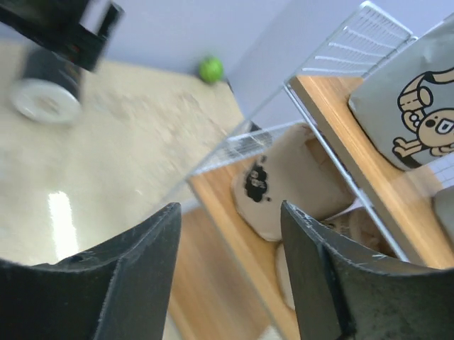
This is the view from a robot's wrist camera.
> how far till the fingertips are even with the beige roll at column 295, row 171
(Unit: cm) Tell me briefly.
Around 10.3 centimetres forward.
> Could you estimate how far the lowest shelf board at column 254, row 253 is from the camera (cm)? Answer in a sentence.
It's about 32.7 centimetres away.
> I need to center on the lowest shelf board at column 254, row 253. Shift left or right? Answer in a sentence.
I'd say right.
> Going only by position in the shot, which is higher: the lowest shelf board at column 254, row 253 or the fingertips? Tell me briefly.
In the shot, the fingertips appear higher than the lowest shelf board at column 254, row 253.
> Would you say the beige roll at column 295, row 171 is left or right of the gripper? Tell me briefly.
From what I can see, right.
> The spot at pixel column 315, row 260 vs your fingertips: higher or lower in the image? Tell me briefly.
In the image, the spot at pixel column 315, row 260 appears lower than the fingertips.
